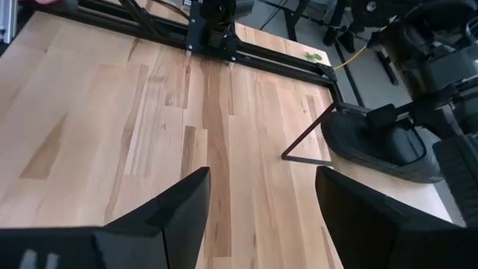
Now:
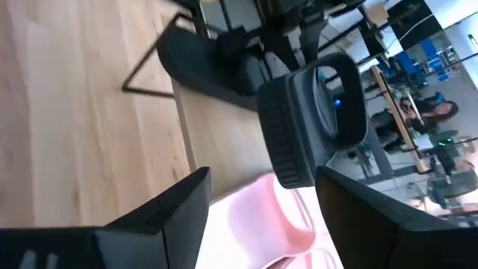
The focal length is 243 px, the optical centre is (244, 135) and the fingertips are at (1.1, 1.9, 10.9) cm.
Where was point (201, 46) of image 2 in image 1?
[351, 123]
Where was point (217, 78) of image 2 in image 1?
[369, 150]
